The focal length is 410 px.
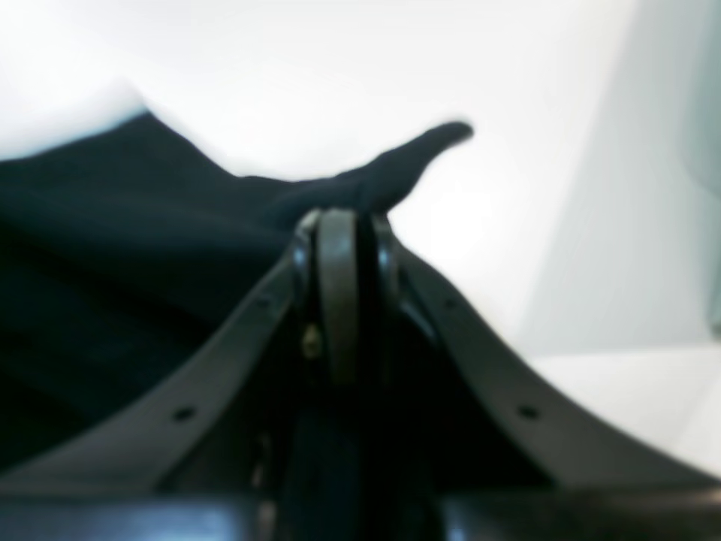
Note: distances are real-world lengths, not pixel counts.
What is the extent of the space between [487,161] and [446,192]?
0.035 m

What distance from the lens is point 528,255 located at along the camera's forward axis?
24.0cm

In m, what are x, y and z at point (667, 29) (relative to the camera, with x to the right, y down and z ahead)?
(0.225, -0.176, 0.298)

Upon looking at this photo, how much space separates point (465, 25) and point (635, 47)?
0.410 feet

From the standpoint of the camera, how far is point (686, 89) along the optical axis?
0.943 feet

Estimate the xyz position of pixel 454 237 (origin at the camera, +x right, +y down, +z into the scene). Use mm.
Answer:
(53, -19, 234)

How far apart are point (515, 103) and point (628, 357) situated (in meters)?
0.170

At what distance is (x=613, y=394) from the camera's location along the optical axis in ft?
0.783

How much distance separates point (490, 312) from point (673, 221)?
0.146m

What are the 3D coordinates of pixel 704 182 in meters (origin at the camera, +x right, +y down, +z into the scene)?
(0.233, -0.060, 0.277)

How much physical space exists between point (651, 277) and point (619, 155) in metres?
0.081

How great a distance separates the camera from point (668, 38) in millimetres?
295

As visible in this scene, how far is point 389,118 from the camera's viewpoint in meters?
0.247

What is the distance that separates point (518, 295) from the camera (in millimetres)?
235

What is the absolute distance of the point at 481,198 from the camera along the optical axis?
241 mm

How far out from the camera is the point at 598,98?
270 mm

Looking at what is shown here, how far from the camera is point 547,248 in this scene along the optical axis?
24.3 cm

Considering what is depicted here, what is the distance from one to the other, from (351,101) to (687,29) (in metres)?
0.268
